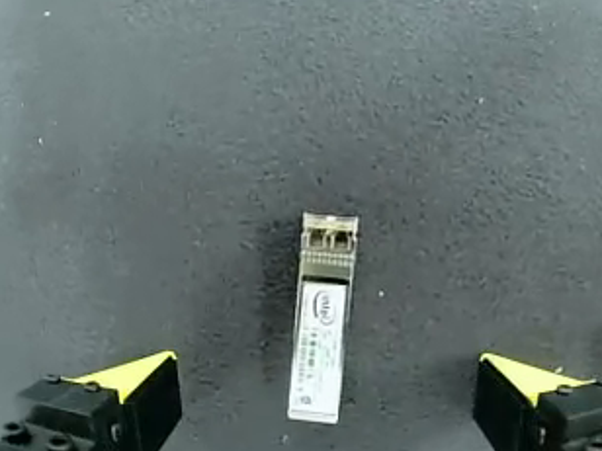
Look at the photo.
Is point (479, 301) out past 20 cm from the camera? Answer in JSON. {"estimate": false}
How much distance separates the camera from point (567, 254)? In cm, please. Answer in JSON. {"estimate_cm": 10.5}
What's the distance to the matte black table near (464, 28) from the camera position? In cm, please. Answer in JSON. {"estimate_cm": 11.2}
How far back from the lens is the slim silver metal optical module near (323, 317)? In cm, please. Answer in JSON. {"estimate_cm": 10.4}
